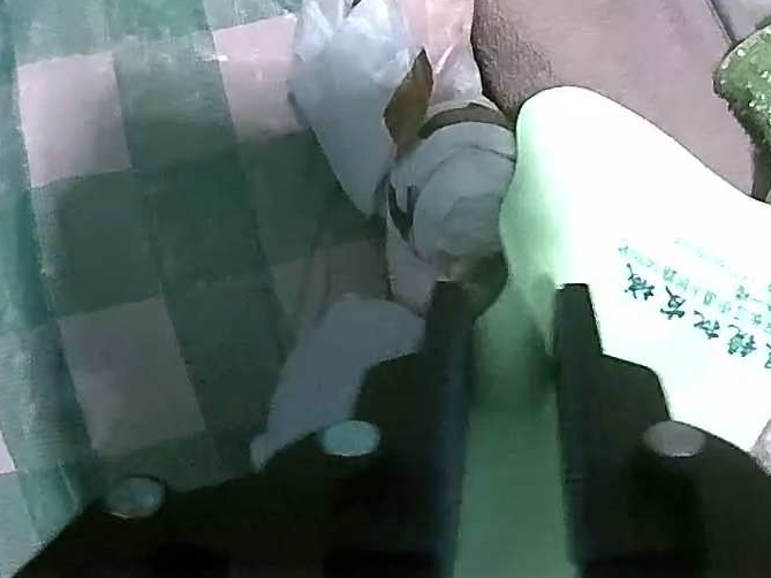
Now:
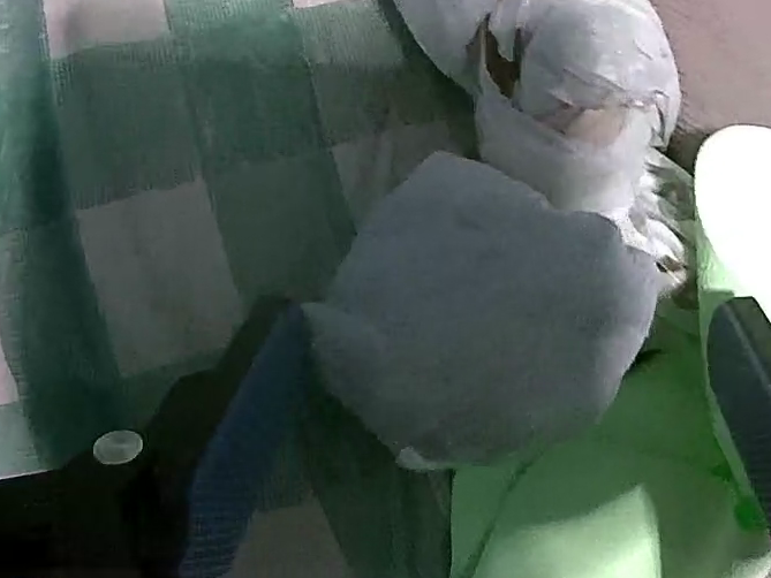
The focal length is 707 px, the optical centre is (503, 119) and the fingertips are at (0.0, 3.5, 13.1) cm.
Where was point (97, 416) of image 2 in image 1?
[79, 487]
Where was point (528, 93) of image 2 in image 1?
[419, 241]
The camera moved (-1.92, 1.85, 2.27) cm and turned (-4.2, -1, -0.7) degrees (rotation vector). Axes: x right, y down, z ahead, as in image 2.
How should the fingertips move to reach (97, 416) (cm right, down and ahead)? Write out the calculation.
Same point in image 1: (79, 487)
Lens distortion: too large to triangulate
Depth by eye ~ 11.9 cm
Right of the camera ~ -8.4 cm
Down from the camera ~ 6.1 cm
Offset = (right, down, depth) - fingertips = (-8.4, 6.1, 11.9) - (0.0, 3.5, 13.1) = (-8.4, 2.6, -1.2) cm
Between the fingers? no
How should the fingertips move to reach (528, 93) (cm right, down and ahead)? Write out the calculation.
Same point in image 1: (419, 241)
Lens distortion: small
Without the rotation = (419, 241) rotated by (4.2, 1, 0.7) degrees = (431, 187)
Shift in x = 431 - 528 = -97 px
Pixels from centre = 431 - 503 = -72 px
Depth = (focal length * move right - pixels from centre * move ahead) / shift = (707 * (-1.92) - (-72) * 2.27) / (-97) = (-1357.44 - (-163.44)) / (-97) = -1194 / (-97) = 12.3 cm
Right of the camera = (x - centre x) * depth / focal length = (528 - 503) * 12.3 / 707 = 0.4 cm
Down from the camera = (y - centre y) * depth / focal length = (93 - 119) * 12.3 / 707 = -0.5 cm
Offset = (right, down, depth) - fingertips = (0.4, -0.5, 12.3) - (0.0, 3.5, 13.1) = (0.4, -4.0, -0.8) cm
Between the fingers? no
